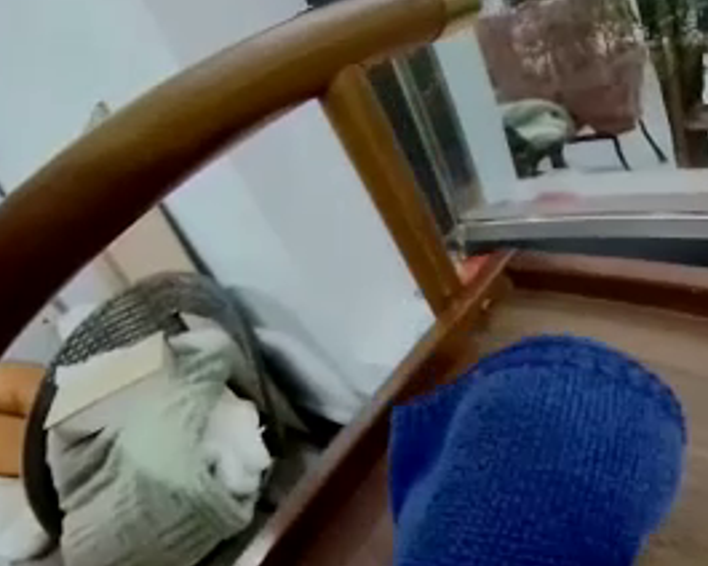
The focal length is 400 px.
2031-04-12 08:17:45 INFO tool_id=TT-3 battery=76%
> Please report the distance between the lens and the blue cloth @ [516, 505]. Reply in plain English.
It's 5.0 centimeters away.
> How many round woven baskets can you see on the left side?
One
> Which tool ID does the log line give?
TT-3
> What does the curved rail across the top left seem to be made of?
It seems to be made of wood.
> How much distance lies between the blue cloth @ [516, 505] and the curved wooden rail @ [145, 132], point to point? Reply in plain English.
About 11.9 centimeters.
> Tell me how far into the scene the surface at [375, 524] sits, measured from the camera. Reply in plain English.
Depth: 12.1 centimeters.
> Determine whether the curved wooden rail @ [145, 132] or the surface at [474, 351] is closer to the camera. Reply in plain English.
The curved wooden rail @ [145, 132].
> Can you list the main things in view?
I can see a blue knitted fabric item, a curved wooden rail, a wooden surface with a raised edge, a dark woven basket holding pale fabric, and a window or glass pane.
